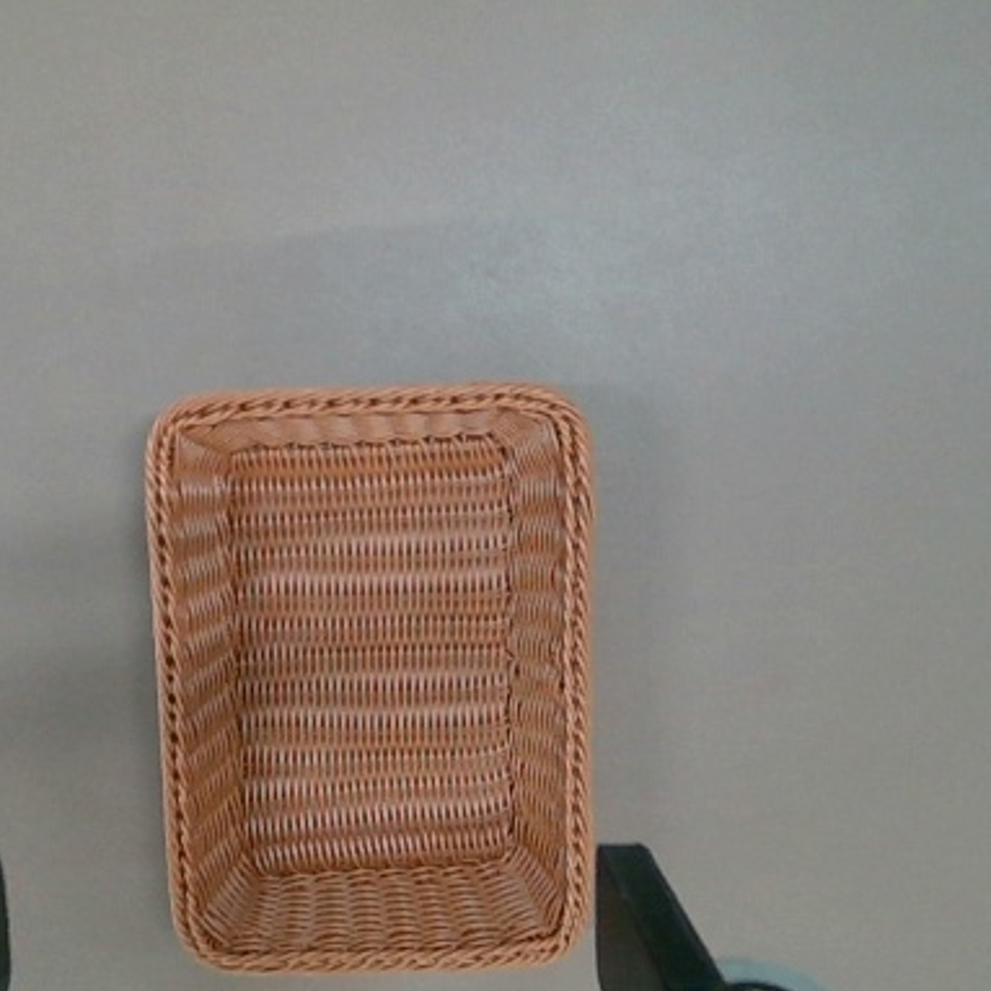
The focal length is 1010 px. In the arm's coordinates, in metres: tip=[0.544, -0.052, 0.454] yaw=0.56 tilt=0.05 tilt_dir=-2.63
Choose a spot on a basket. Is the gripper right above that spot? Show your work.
Basket: at (371, 555)
Spot straight below the gripper: (379, 516)
Offset right in the image ≈ -0.005 m
Offset up in the image ≈ -0.024 m
Image right, in the arm's axes = (cos(yaw), sin(yaw)) = (cos(0.56), sin(0.56)) = (0.847, 0.531)
Image up, in the arm's axes = (-sin(yaw), cos(yaw)) = (-0.531, 0.847)
Move = offset right × image right + offset up × image up = -0.005 × (0.847, 0.531) + (-0.024) × (-0.531, 0.847) = (0.009, -0.023) m
New position = tip + move = (0.544, -0.052) + (0.009, -0.023) = (0.553, -0.075) m
Length of the move = √(0.009² + (-0.023)²) = 0.025 m
Lined up (within 0.02 m)? 0.025 ≥ 0.02, so no
